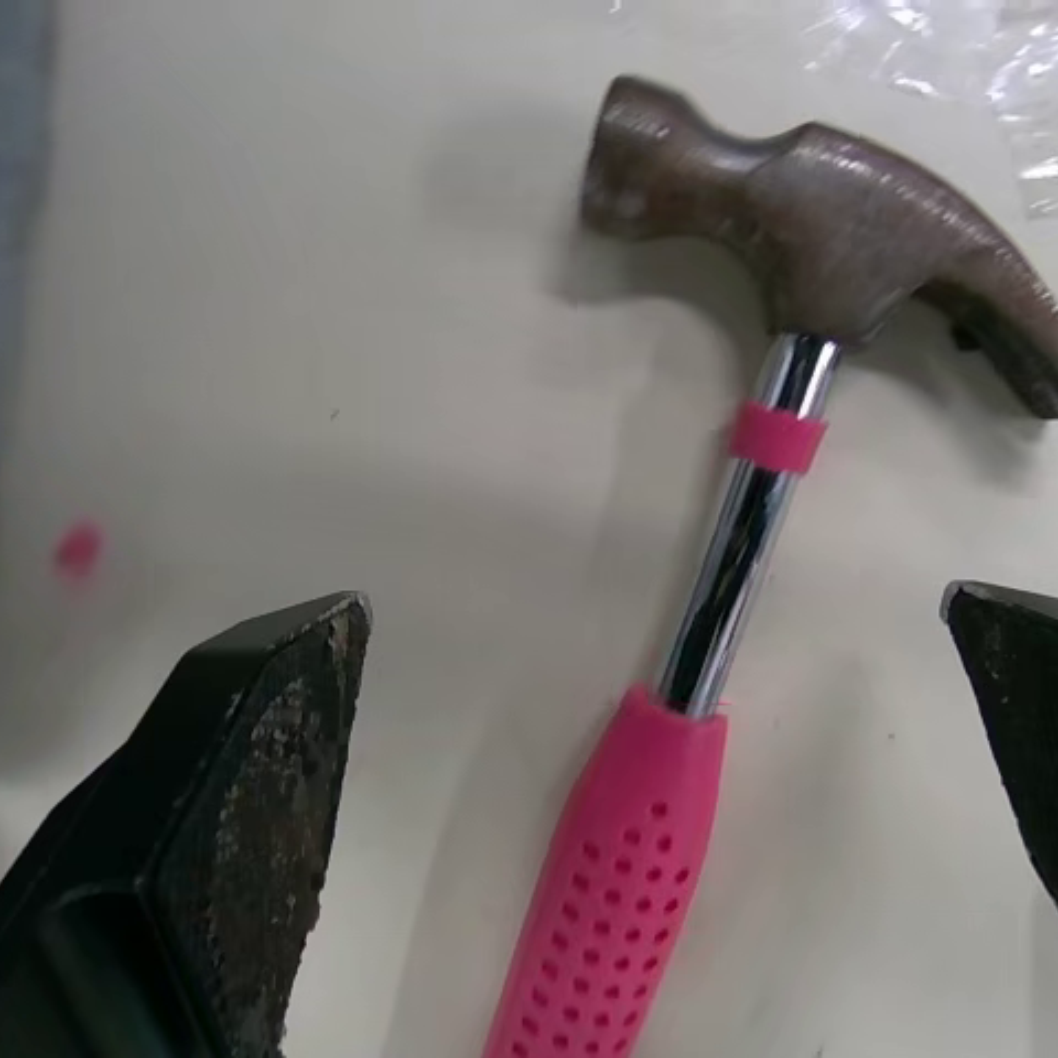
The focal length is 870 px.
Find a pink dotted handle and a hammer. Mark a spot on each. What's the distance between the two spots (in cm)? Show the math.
Pink dotted handle: pixel (609, 904), depth ≈ 11.9 cm
Hammer: pixel (845, 230), depth ≈ 10.2 cm
Difference in the image plane ≈ 9.2 cm
Depth difference = 11.9 - 10.2 = 1.7 cm
Straight-line distance = sqrt(difference in the image plane^2 + depth difference^2) = sqrt(9.2^2 + 1.7^2) = 9.4 cm
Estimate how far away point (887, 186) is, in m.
0.10
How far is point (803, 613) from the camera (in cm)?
12.1
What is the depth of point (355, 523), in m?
0.12
